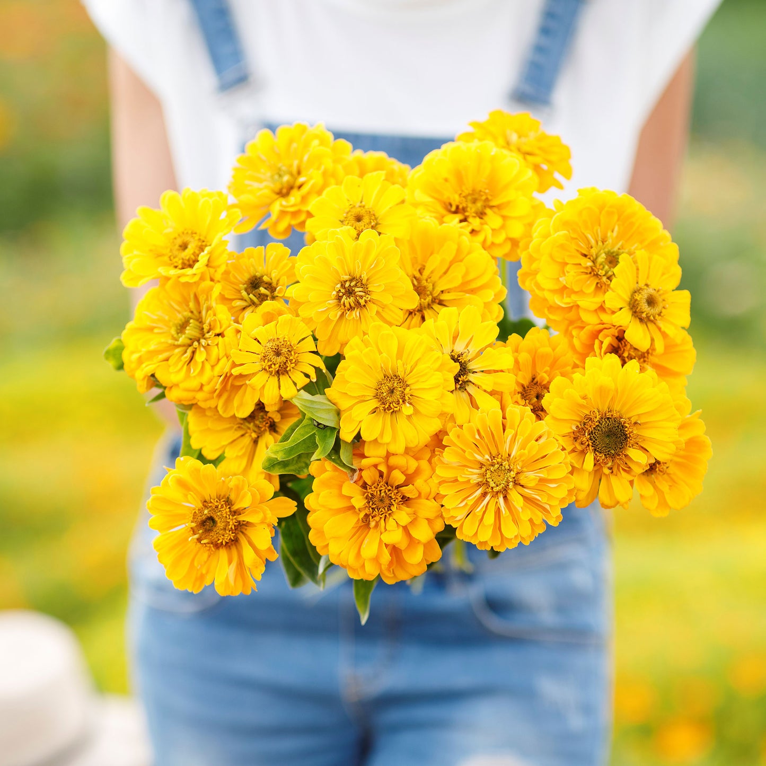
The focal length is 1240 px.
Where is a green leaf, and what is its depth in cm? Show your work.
Pixel: (302, 522)
Edges: (289, 486), (318, 574)
Size in pixels = sqrt((318 - 289)^2 + (574 - 486)^2) = 93 px
Physical size ≈ 5.0 cm
Distance = focal length * physical size / size in pixels = 1240 * 5.0 / 93 = 66.7 cm
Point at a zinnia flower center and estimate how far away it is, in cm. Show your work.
Pixel: (604, 435)
Edges: (574, 430), (631, 440)
Size in pixels = sqrt((631 - 574)^2 + (440 - 430)^2) = 58 px
Physical size ≈ 2.8 cm
Distance = focal length * physical size / size in pixels = 1240 * 2.8 / 58 = 59.9 cm
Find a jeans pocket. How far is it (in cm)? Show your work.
Pixel: (545, 593)
Edges: (470, 598), (607, 589)
Size in pixels = sqrt((607 - 470)^2 + (598 - 589)^2) = 137 px
Physical size ≈ 11.9 cm
Distance = focal length * physical size / size in pixels = 1240 * 11.9 / 137 = 107.7 cm
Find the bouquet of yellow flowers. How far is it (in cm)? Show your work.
Pixel: (404, 359)
Edges: (115, 364), (685, 332)
Size in pixels = sqrt((685 - 115)^2 + (364 - 332)^2) = 571 px
Physical size ≈ 28.4 cm
Distance = focal length * physical size / size in pixels = 1240 * 28.4 / 571 = 61.7 cm
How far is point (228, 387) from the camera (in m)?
0.621
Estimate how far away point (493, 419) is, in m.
0.591
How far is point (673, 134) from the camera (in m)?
1.159
